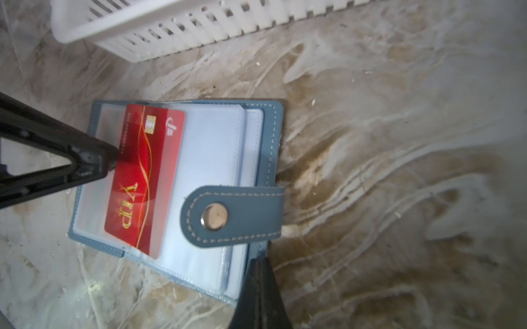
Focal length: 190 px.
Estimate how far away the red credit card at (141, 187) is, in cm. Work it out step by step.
Real span ≈ 8.4 cm
Endpoints: (131, 245), (156, 107)
Span in pixels = sqrt((156 - 131)^2 + (245 - 107)^2) = 140 px
Distance from the camera = focal length * real span / span in pixels = 190 * 8.4 / 140 = 11.4 cm
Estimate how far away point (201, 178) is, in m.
0.103
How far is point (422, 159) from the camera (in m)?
0.079
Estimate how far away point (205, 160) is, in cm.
10.3
